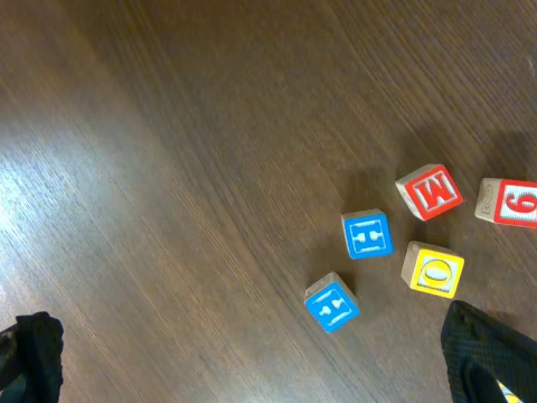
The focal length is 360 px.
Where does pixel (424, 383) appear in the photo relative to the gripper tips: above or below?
below
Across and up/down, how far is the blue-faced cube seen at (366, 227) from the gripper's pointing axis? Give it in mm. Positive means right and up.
(91, -60)
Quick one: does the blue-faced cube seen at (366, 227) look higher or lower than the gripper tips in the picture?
higher
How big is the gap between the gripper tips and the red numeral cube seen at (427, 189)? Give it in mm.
207
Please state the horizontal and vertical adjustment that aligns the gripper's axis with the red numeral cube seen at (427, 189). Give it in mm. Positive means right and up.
(130, -31)
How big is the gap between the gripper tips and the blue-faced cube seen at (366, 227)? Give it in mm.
191
